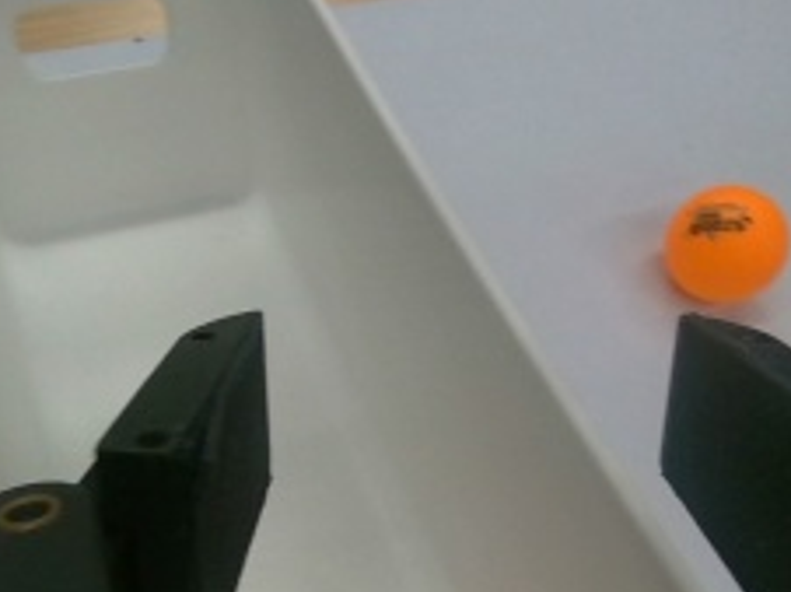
Input: how wide would u say the loose ball at <726, 243> is
Output: Close to 3.8 centimeters.
Input: I'd like the distance from the camera to the loose ball at <726, 243>.
Output: Looks like 24.7 centimeters.
Input: Could you tell me how far apart the loose ball at <726, 243> and the bin at <85, 134> really are?
Output: Best guess: 20.5 centimeters.
